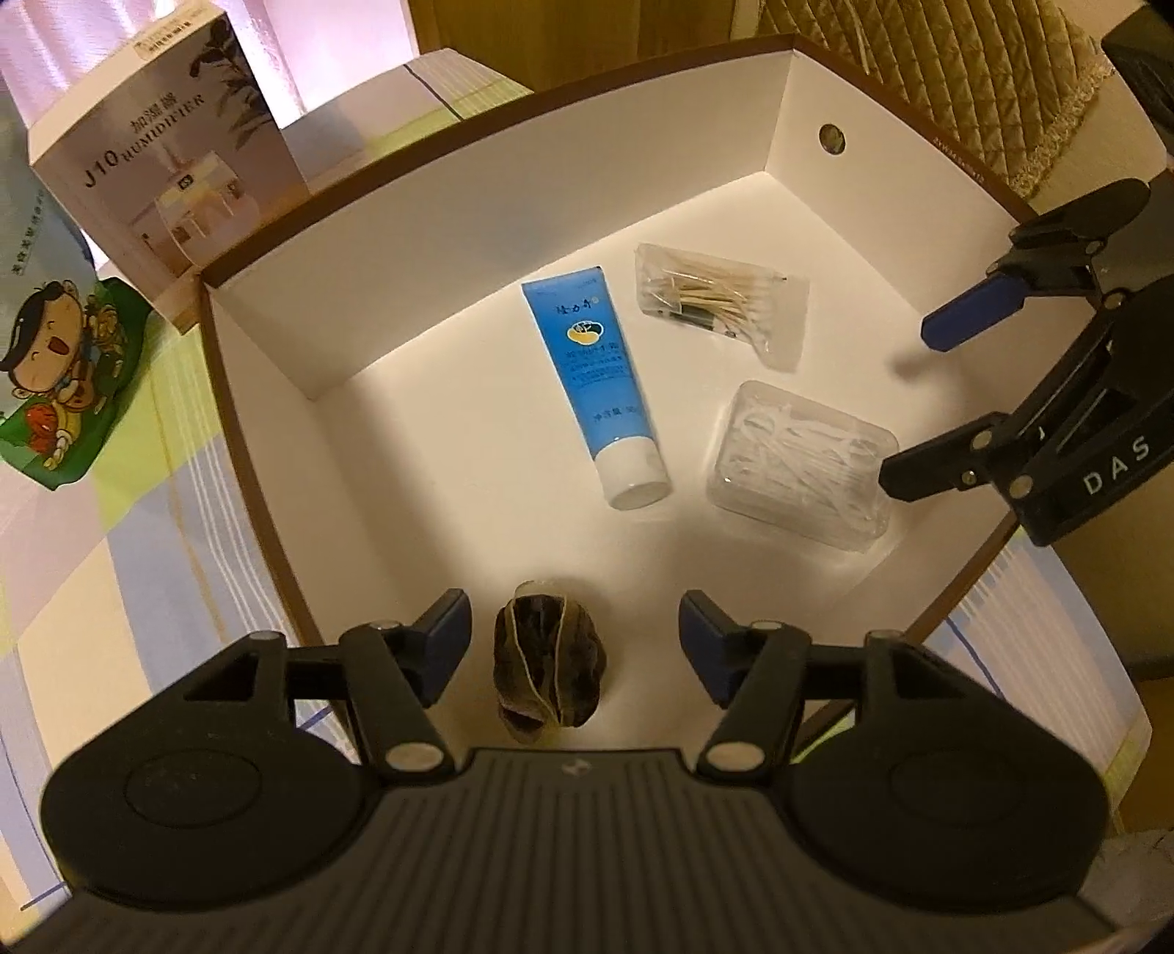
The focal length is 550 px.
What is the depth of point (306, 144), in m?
0.364
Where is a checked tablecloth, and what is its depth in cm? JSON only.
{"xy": [110, 551], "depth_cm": 24.7}
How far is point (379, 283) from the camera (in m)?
0.236
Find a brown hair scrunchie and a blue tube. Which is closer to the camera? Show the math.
Brown hair scrunchie: at (547, 672), depth ≈ 17.4 cm
Blue tube: at (594, 382), depth ≈ 25.0 cm
Compare the depths: 17.4 < 25.0
Closer: brown hair scrunchie
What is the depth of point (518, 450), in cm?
26.0
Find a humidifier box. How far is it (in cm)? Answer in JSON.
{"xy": [161, 161], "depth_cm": 20.2}
